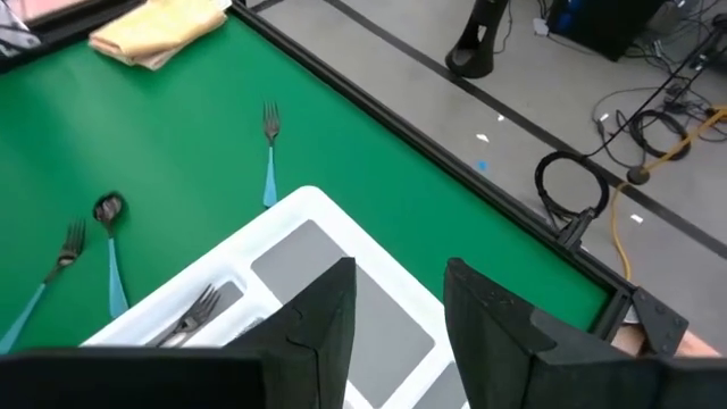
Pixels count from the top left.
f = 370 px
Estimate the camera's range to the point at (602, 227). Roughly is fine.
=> 147 centimeters
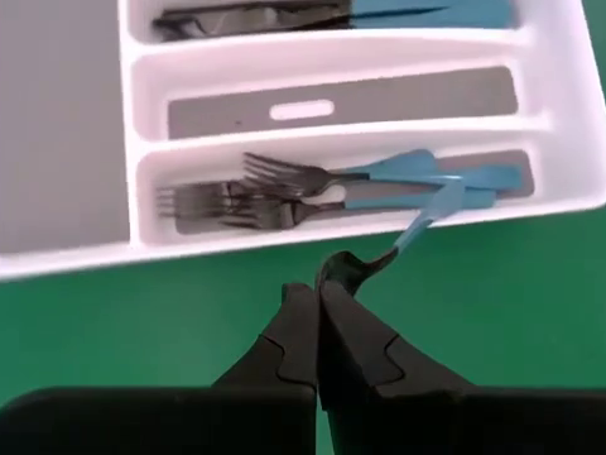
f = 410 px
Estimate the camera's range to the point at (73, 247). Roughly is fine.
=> 25 centimeters
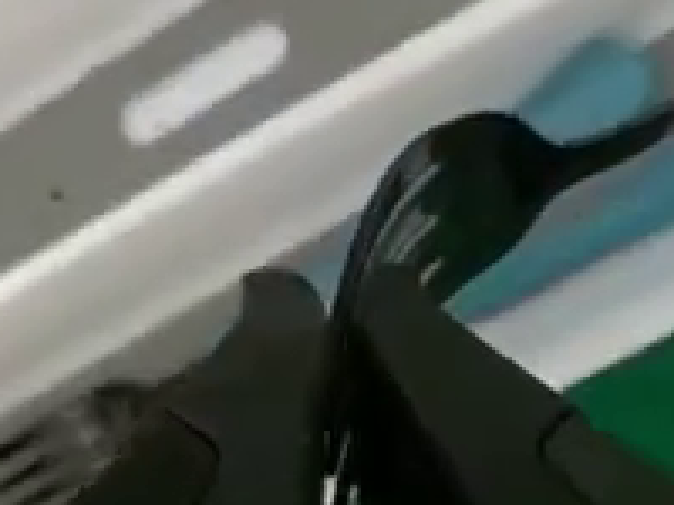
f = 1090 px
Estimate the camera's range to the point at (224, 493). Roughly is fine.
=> 6 centimeters
